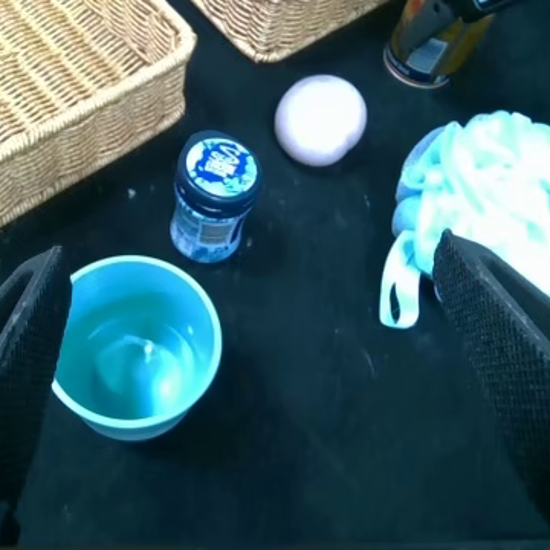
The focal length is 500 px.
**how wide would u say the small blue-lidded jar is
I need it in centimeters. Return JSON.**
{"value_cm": 4.5}

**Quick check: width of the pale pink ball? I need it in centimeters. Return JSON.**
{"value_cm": 6.8}

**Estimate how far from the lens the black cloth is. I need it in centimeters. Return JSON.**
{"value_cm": 29.7}

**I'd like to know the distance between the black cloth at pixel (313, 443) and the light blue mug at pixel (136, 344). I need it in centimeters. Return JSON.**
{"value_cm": 12.3}

